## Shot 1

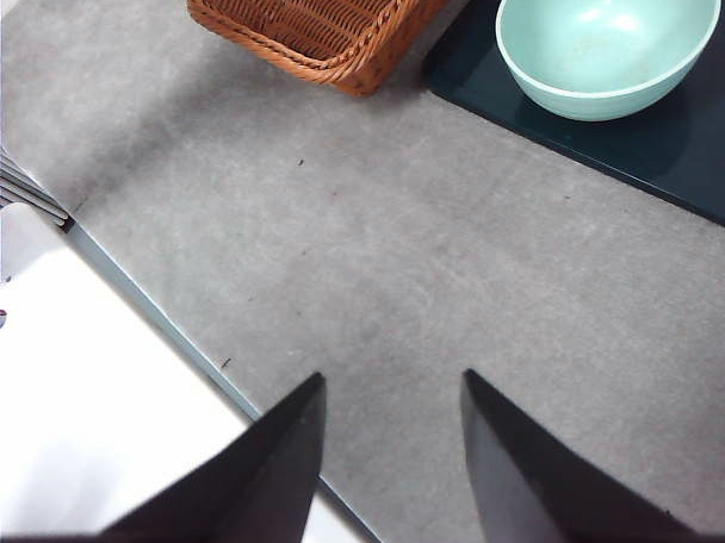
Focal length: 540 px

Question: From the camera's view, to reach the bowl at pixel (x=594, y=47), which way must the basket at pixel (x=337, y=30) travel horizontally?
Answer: Right

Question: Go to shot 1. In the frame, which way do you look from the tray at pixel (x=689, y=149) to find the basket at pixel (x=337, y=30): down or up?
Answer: Up

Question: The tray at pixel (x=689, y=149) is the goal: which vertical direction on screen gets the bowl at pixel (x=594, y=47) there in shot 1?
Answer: Down

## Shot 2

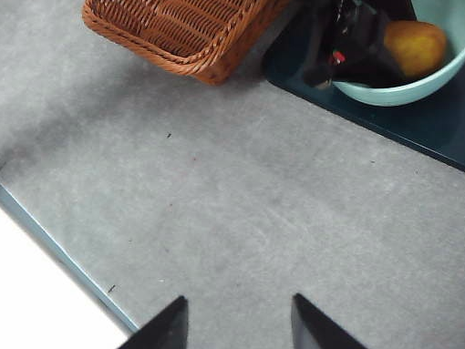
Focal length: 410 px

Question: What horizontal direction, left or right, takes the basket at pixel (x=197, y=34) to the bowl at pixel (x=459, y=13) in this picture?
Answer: Right

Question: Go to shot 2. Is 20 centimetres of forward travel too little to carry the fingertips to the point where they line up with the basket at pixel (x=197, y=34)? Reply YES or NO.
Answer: YES

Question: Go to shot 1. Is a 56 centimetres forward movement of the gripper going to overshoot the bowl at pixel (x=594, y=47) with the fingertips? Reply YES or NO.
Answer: YES

